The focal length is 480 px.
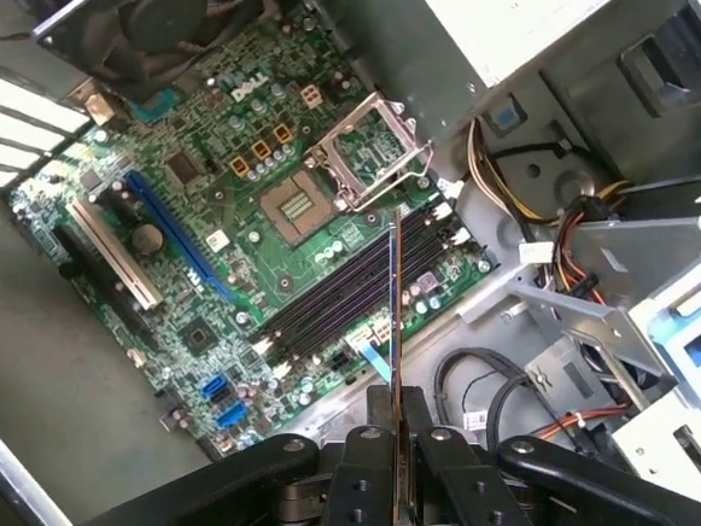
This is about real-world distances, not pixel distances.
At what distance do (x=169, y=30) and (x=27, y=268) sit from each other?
7.18 inches

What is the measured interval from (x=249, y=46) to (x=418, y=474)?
30.1 cm

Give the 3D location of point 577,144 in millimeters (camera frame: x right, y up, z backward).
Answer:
(163, 85, -339)

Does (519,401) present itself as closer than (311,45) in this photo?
No

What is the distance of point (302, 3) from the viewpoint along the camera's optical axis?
0.323 meters

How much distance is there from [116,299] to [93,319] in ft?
0.080

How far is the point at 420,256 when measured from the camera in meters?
0.326

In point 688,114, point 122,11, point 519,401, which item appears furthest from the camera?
point 519,401

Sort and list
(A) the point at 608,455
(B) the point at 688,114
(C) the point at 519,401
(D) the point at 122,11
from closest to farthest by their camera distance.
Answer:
(D) the point at 122,11
(B) the point at 688,114
(A) the point at 608,455
(C) the point at 519,401

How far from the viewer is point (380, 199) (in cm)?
32.9

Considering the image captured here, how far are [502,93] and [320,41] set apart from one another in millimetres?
131

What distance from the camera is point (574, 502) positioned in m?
0.096

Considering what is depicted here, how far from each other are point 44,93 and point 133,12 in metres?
0.099

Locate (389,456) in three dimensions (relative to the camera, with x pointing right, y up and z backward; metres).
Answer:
(0.009, -0.045, -0.109)

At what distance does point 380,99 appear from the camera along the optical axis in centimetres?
30.5

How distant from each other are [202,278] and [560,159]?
0.265m

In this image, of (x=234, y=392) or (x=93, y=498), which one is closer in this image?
(x=93, y=498)

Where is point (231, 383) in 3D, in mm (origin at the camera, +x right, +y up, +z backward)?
(-84, -85, -335)

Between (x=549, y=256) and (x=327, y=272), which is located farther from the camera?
(x=327, y=272)

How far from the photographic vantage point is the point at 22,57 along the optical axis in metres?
0.236

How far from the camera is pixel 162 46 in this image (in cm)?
24.5

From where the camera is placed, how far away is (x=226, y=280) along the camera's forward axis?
0.332 metres

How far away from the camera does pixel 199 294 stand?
1.094ft
